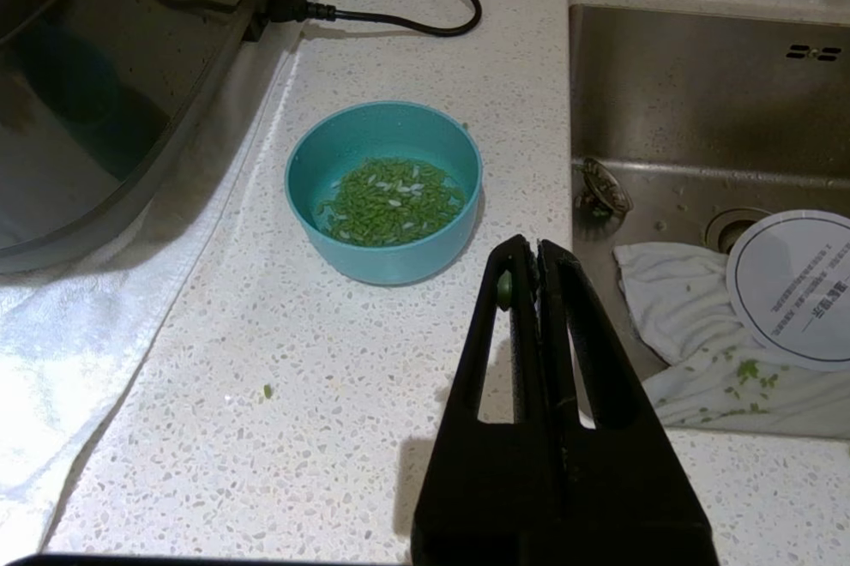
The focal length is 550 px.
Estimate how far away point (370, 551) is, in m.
0.261
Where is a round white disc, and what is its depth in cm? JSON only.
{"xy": [818, 289], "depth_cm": 56.8}
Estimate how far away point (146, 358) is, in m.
0.311
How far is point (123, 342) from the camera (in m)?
0.313
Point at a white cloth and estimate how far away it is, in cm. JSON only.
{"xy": [788, 374], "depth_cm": 53.7}
